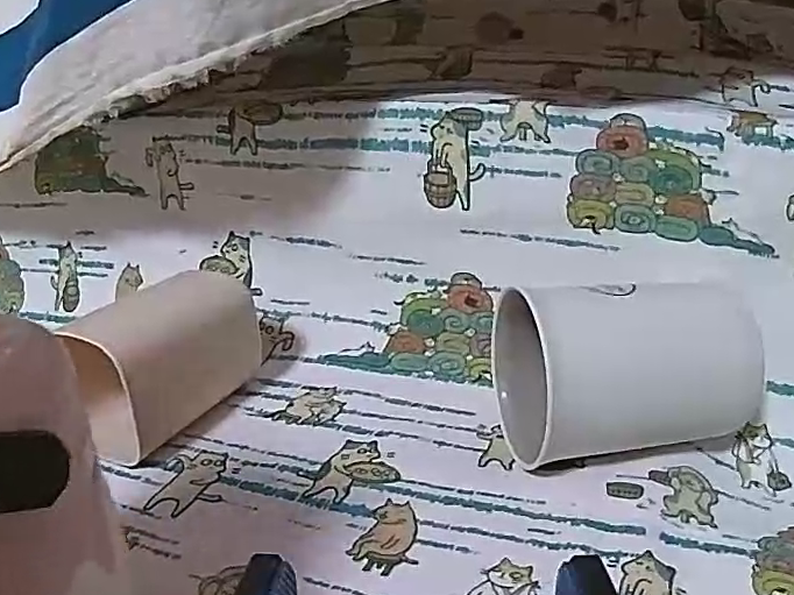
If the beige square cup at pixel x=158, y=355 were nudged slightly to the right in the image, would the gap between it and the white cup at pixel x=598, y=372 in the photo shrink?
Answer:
yes
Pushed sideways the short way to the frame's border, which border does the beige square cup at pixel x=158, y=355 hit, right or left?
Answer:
left
